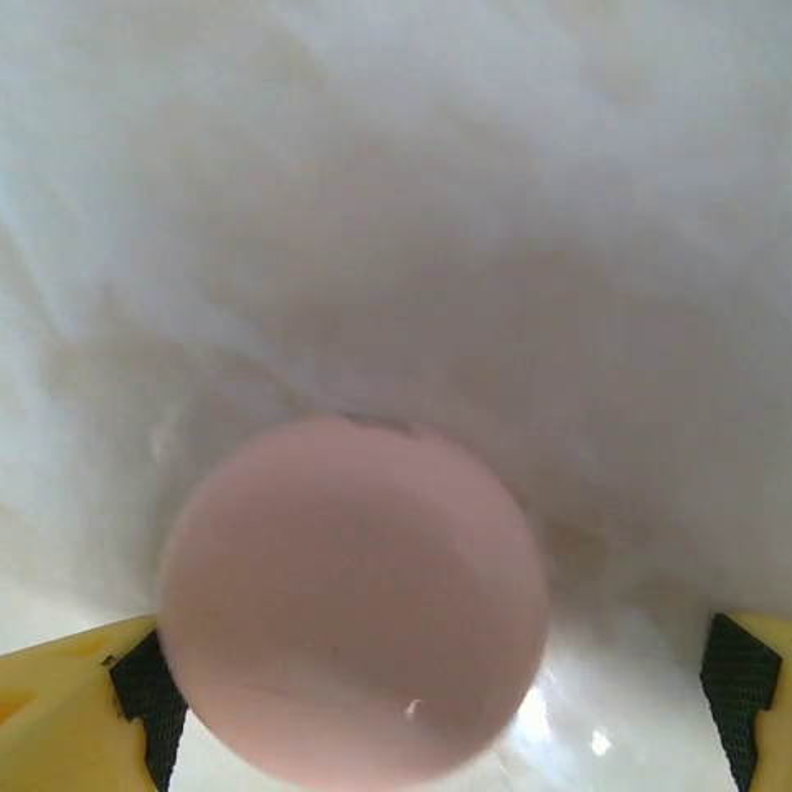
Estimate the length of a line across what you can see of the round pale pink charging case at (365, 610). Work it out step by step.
True span ≈ 5.4 cm
Edges: (162, 566), (542, 650)
Span in the image = √((542 − 162)² + (650 − 566)²) = 389 px
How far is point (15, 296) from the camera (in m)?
0.090
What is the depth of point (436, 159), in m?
0.081
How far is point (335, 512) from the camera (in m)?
0.079
